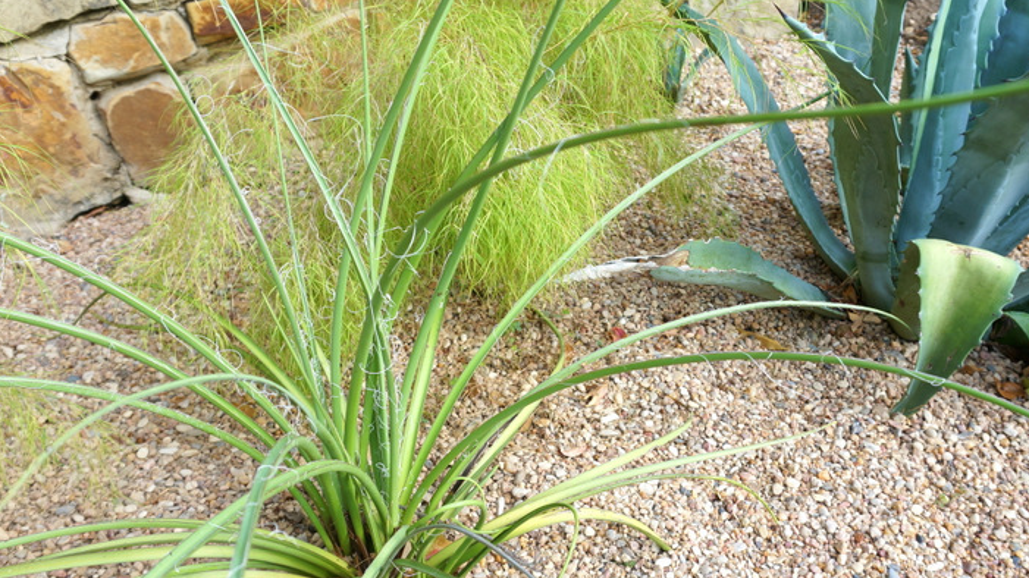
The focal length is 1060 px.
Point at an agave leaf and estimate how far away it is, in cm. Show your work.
Location: (862, 169)
Edge pixels: (803, 25), (888, 307)
Size in the image = sqrt((888 - 803)^2 + (307 - 25)^2) = 295 px
True size ≈ 49.8 cm
Depth = focal length * true size / size in the image = 1060 * 49.8 / 295 = 178.9 cm
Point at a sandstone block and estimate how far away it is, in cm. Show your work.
Location: (44, 141)
Edge pixels: (12, 63), (75, 214)
Size in the image = sqrt((75 - 12)^2 + (214 - 63)^2) = 164 px
True size ≈ 32.0 cm
Depth = focal length * true size / size in the image = 1060 * 32.0 / 164 = 206.8 cm
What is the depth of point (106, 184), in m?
2.17
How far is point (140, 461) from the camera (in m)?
1.62
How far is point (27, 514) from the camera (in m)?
1.54
